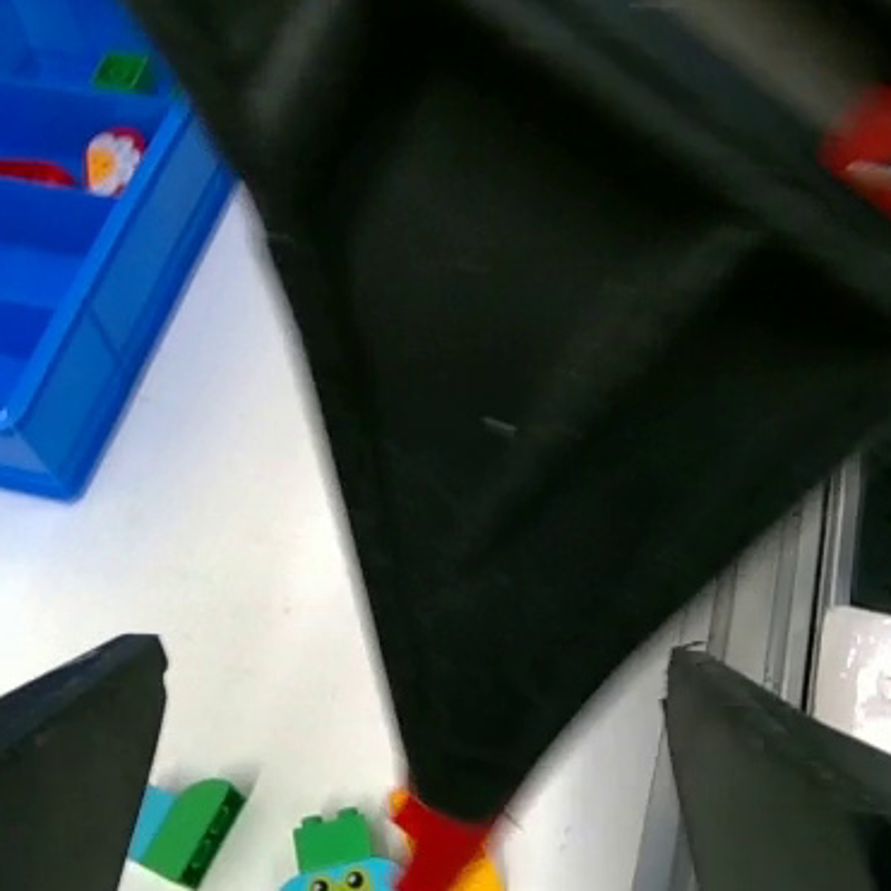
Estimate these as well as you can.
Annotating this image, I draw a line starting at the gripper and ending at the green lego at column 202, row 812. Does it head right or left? left
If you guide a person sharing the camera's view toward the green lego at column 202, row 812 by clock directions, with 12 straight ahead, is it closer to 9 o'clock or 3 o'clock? 9 o'clock
